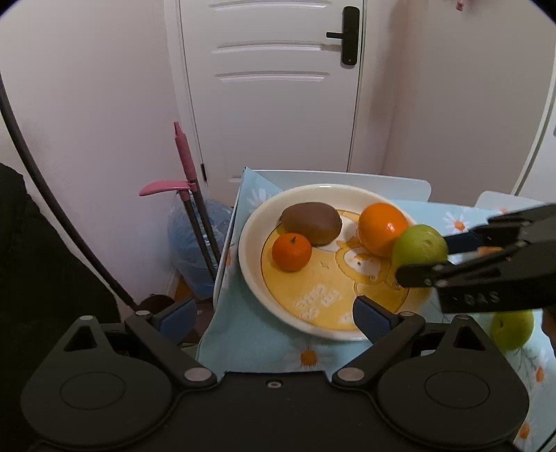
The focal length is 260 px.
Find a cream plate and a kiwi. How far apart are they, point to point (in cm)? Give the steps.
Cream plate: pixel (346, 198), depth ≈ 31.4 cm
Kiwi: pixel (317, 222), depth ≈ 26.6 cm
Gap in the image plane ≈ 5.7 cm
Depth gap = 31.4 - 26.6 = 4.8 cm
Total distance = sqrt(gap in the image plane^2 + depth gap^2) = sqrt(5.7^2 + 4.8^2) = 7.5 cm
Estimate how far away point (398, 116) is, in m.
0.983
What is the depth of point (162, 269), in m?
1.028
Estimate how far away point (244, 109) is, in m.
1.067
